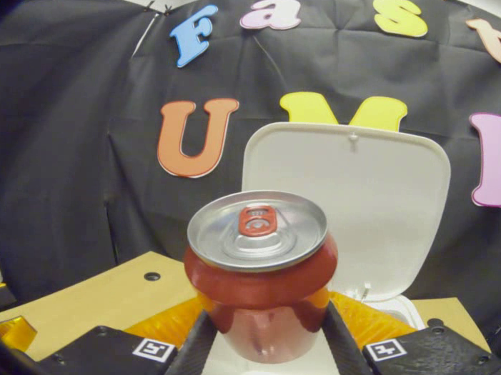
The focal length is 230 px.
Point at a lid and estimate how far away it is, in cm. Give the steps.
Position in the image: (258, 231)
Edge pixels: (188, 231), (326, 231)
Size in the image = 326 - 188 = 138 px
Physical size ≈ 5.6 cm
Distance = focal length * physical size / size in the image = 230 * 5.6 / 138 = 9.3 cm
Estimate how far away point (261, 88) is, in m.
0.63
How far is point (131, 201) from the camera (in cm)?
79.9
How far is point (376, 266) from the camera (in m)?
0.20
